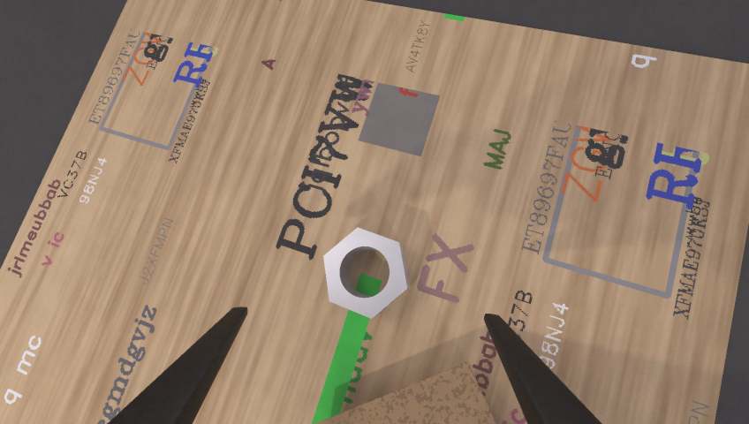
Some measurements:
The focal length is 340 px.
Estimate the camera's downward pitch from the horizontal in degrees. Approximately 76 deg.
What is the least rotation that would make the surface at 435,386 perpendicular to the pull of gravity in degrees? Approximately 42 deg.
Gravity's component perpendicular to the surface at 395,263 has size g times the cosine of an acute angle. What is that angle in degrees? Approximately 0 deg.
